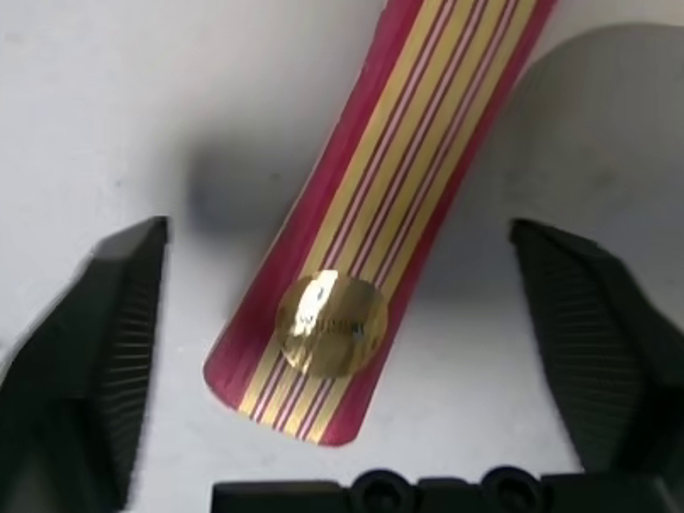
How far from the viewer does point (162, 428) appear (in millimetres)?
169

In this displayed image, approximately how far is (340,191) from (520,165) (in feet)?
0.150

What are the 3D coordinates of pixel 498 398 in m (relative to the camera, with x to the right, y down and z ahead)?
(0.039, 0.035, 0.170)

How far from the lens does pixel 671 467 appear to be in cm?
9.1

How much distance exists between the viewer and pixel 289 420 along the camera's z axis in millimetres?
140

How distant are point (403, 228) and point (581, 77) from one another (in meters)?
0.053

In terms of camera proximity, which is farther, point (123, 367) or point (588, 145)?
point (588, 145)

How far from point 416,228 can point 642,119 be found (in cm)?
5.8

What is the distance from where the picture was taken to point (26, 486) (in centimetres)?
7.2

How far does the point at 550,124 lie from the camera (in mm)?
146

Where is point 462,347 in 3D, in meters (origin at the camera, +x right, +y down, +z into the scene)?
(0.029, 0.022, 0.165)

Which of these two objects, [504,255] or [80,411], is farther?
[504,255]

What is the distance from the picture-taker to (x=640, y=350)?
0.299 feet

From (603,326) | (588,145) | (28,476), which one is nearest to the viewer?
(28,476)

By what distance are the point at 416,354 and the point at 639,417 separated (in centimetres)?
7.7

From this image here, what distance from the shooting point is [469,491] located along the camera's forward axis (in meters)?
0.068

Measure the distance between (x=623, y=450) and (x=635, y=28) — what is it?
88 mm

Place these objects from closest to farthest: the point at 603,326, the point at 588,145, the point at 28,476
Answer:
the point at 28,476
the point at 603,326
the point at 588,145

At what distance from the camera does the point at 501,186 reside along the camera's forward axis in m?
0.151

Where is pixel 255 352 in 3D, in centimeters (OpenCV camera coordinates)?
(-1.8, 1.9, 13.8)

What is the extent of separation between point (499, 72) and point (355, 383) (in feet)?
0.223

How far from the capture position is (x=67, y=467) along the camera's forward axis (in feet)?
0.271

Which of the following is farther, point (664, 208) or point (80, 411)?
point (664, 208)
